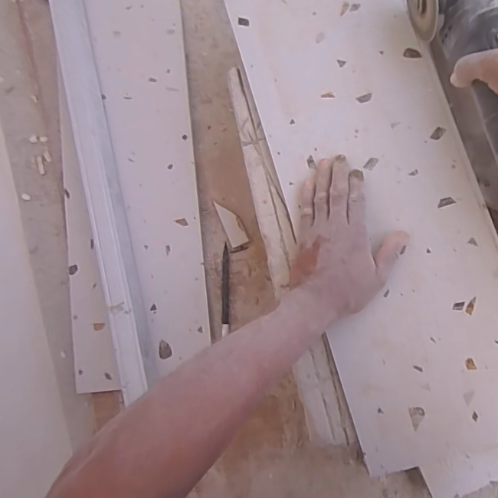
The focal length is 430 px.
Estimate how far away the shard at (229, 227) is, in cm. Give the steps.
Edges: (216, 202), (234, 251)
Actual size ≈ 7.4 cm
Size in pixels = √((234 - 216)² + (251 - 202)²) = 52 px
Distance from the camera = focal length · actual size / size in pixels = 430 · 7.4 / 52 = 61.2 cm
